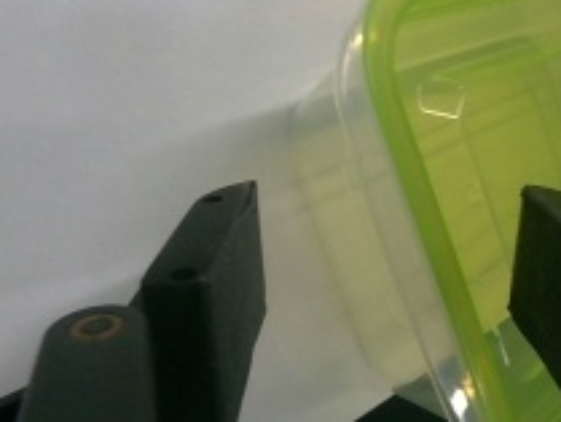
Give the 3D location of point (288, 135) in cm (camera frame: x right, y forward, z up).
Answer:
(0.3, 15.2, 1.9)

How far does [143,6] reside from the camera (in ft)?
0.445

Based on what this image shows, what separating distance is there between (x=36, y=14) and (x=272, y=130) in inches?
2.20

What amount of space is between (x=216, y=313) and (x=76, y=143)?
0.200ft

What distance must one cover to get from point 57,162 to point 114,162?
0.011m

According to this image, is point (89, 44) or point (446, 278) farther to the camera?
point (89, 44)

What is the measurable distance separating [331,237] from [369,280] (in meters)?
0.015

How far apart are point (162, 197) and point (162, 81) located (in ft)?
0.085

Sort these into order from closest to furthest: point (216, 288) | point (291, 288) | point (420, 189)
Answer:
point (216, 288) < point (420, 189) < point (291, 288)

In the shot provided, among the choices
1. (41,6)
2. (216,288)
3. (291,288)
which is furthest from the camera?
(291,288)

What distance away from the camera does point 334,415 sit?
5.80 inches

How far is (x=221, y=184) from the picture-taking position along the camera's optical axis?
14.0 cm

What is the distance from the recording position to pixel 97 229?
12.4 centimetres

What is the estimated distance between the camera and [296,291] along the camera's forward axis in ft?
0.480

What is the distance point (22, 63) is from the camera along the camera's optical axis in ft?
0.397

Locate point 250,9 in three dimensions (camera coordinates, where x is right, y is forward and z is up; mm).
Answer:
(-7, 151, 50)

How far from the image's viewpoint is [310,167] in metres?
0.153

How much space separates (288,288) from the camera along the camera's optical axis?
14.5 centimetres

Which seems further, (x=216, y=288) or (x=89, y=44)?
(x=89, y=44)

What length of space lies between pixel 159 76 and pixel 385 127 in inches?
2.31

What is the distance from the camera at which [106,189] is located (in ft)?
0.413

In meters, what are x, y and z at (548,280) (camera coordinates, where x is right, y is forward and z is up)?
(0.046, 0.094, -0.012)

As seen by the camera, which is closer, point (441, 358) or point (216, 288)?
point (216, 288)
